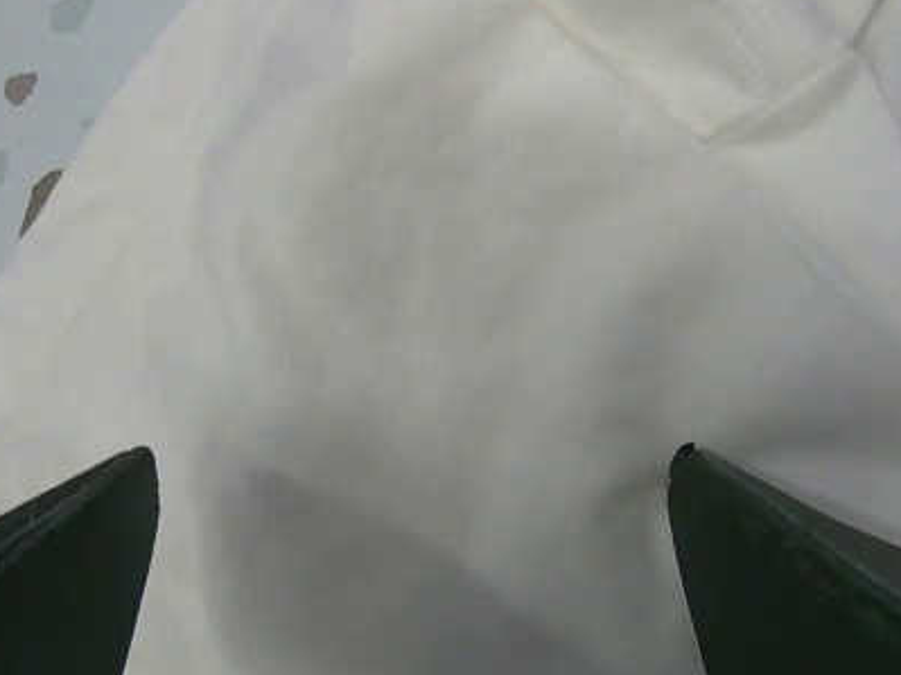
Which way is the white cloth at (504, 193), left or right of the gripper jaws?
right
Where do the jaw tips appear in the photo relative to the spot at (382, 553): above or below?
above
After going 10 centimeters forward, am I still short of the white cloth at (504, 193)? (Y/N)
N
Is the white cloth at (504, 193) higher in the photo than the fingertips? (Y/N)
Y
